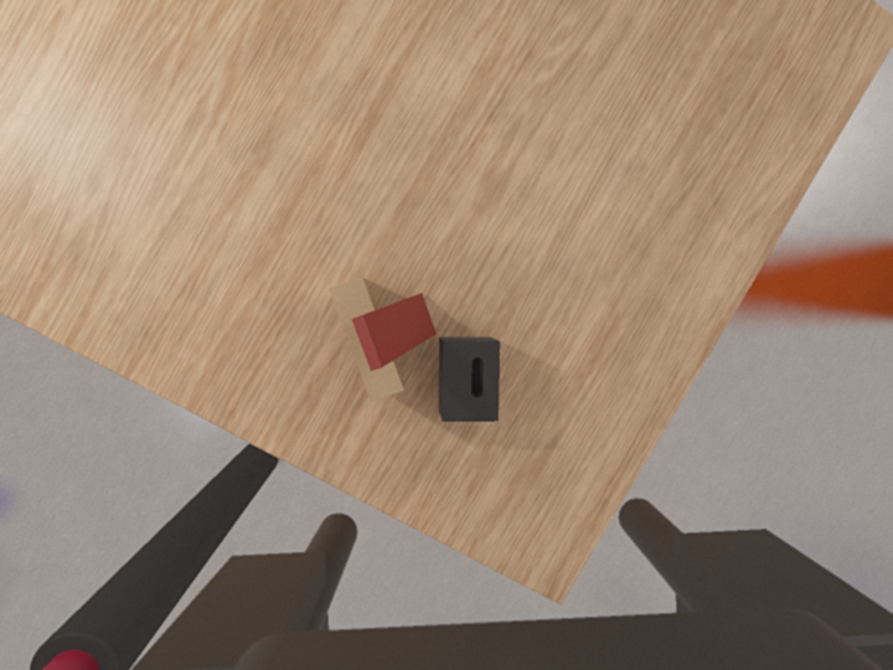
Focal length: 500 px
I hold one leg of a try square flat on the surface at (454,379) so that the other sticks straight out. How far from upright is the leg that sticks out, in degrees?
~0°.

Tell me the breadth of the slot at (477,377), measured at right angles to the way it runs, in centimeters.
~1.2cm.

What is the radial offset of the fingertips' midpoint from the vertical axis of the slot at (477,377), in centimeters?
~5.2cm.

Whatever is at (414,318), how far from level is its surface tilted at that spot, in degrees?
~64°.

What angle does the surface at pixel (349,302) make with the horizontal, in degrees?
~0°.

